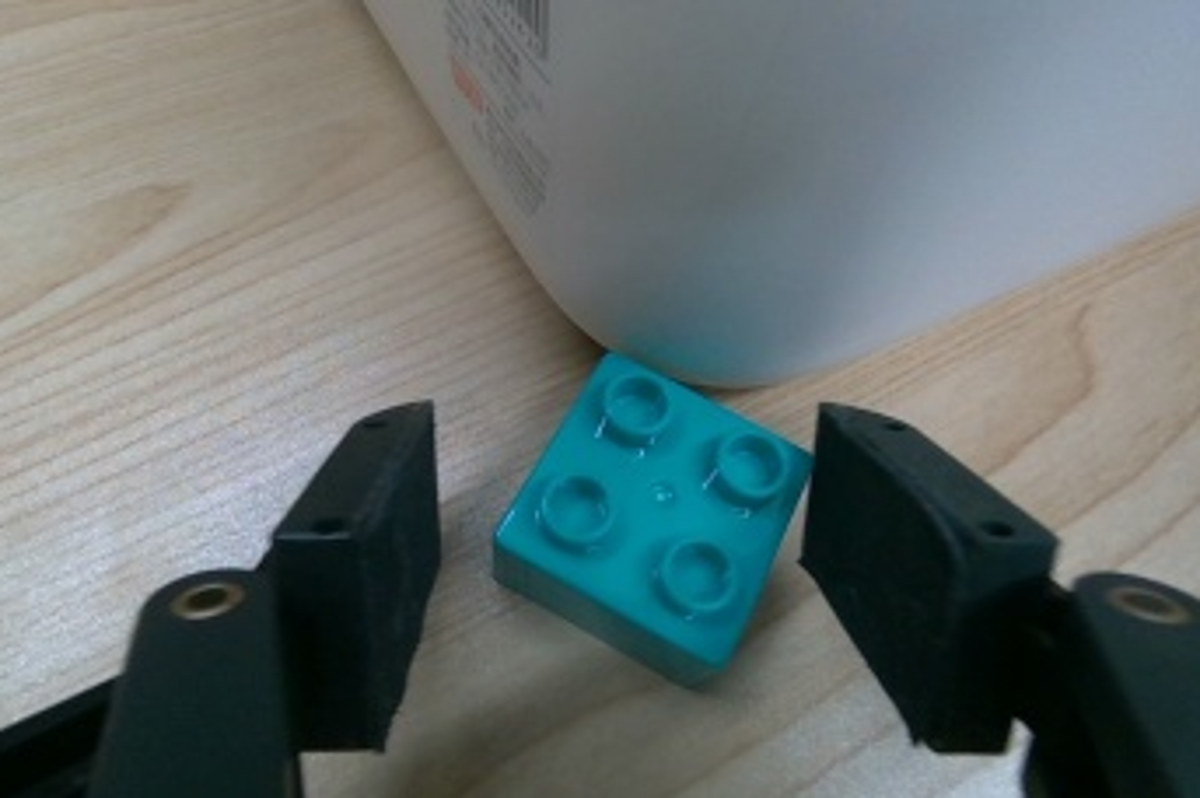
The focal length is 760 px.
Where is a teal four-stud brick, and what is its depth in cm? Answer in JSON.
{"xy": [655, 533], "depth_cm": 9.3}
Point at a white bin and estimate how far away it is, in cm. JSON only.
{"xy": [858, 159], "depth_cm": 6.7}
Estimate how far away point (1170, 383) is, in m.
0.132
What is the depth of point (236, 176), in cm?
13.6
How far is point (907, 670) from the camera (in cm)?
7.4
